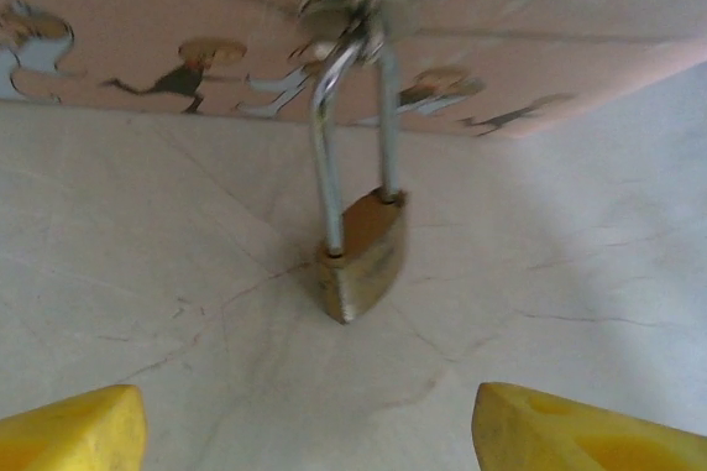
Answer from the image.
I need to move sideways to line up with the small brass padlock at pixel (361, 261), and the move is 13mm right.
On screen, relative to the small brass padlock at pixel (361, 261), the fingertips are lower.
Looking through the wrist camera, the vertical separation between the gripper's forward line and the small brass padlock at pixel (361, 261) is 14mm up.
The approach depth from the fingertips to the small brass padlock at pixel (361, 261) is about 34mm.
